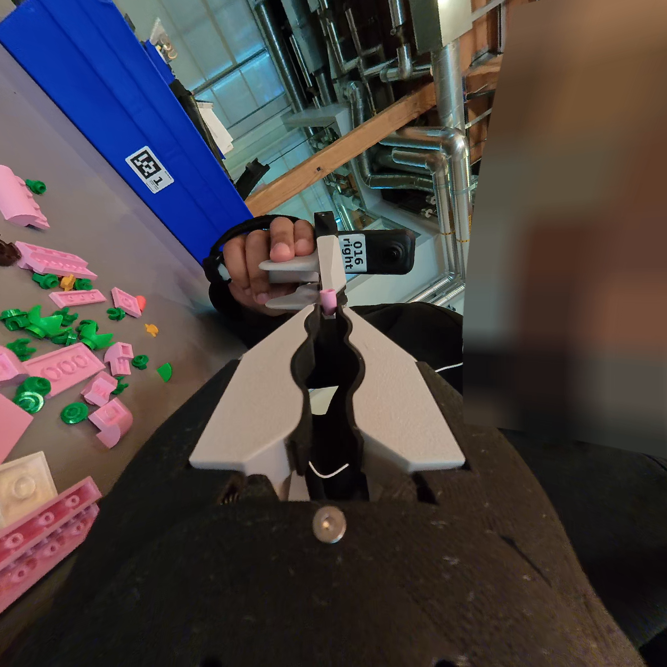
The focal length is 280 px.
- What's the camera's distance to the surface at column 129, row 346?
- approx. 148 mm
- Give me the direct distance from the surface at column 170, row 310 to the surface at column 175, row 258.
- approx. 121 mm
- How far is the surface at column 291, row 27 from where the picture was taken?
- approx. 4003 mm
- Any idea how far the surface at column 189, row 200 is from the surface at column 63, row 199?
- approx. 180 mm
- In this picture, how far from the camera is the surface at column 170, row 310?
- approx. 238 mm
- what's the real distance the surface at column 291, row 27 to the surface at column 129, row 346
- approx. 5860 mm
- What's the depth of the surface at column 189, row 200 in this frame?
- approx. 355 mm
